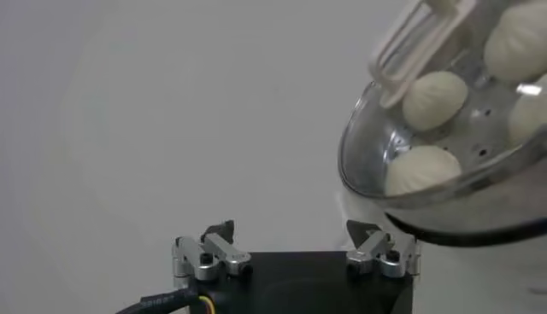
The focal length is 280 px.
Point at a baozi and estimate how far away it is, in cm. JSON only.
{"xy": [436, 96], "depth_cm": 32.1}
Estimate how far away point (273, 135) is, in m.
0.578
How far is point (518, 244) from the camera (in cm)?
20.1
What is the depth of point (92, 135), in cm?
56.1
